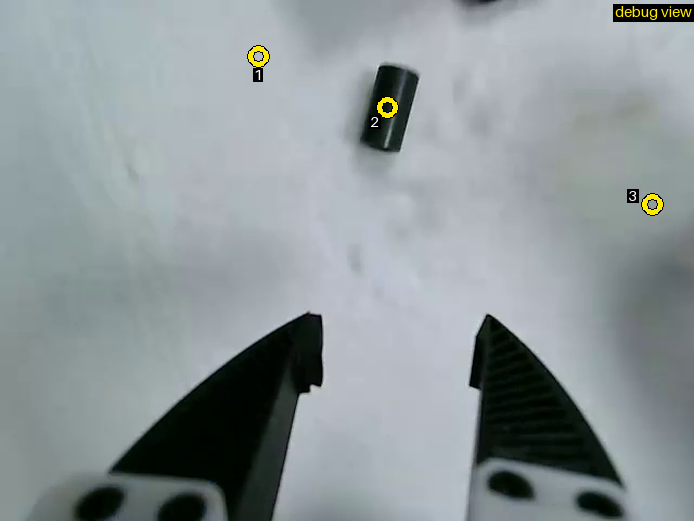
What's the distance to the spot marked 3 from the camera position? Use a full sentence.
From where the picture was taken, the spot marked 3 is about 217 millimetres away.
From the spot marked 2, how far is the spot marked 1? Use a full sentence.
The spot marked 1 lies at a distance from the spot marked 2 of about 73 millimetres.
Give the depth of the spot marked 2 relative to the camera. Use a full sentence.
The spot marked 2 sits 213 millimetres from the camera.
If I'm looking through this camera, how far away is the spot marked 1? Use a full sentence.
In camera coordinates, the spot marked 1 has a depth of 238 millimetres.
